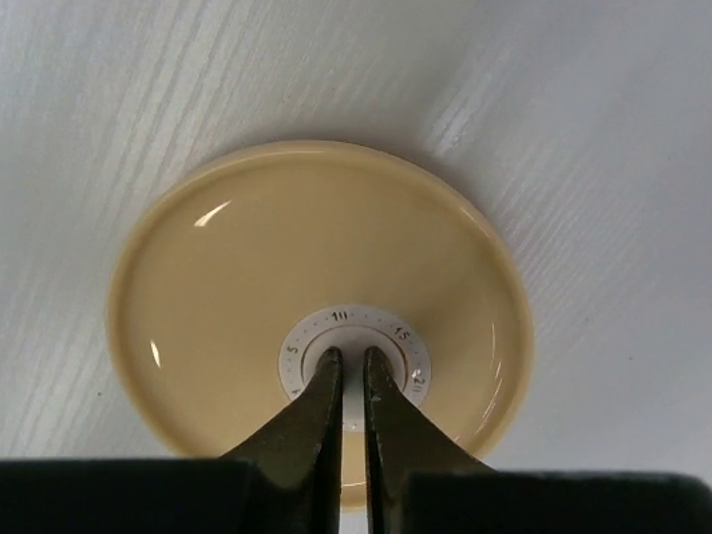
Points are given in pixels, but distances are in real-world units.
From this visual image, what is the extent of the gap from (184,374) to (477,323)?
0.086 m

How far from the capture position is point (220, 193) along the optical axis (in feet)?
0.431

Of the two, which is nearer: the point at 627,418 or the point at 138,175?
the point at 138,175

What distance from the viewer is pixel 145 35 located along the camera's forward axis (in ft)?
0.399

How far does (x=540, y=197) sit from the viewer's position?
0.463 ft

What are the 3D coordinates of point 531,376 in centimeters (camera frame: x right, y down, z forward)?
(5.8, 3.6, 16.9)

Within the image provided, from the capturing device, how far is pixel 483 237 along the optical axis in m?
0.136

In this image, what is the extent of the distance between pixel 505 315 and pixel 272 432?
0.080 m

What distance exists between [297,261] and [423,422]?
60mm

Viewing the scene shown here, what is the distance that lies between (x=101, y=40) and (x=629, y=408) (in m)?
0.191

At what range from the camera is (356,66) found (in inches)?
4.94

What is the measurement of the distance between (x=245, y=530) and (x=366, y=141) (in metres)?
0.113

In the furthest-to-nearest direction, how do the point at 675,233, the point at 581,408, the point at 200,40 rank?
the point at 581,408
the point at 675,233
the point at 200,40

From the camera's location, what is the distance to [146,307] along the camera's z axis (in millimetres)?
145

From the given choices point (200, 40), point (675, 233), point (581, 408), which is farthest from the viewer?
point (581, 408)

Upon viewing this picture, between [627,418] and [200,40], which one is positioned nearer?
[200,40]

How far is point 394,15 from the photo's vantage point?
12.1 centimetres

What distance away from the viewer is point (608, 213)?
0.471 feet

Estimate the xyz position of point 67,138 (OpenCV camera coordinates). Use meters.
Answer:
(-0.071, -0.032, 0.132)

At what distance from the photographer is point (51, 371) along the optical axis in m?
0.163

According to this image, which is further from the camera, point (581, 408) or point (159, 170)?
point (581, 408)

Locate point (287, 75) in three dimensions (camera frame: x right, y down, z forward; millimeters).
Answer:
(-16, -45, 126)

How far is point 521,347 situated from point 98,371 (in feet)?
0.425
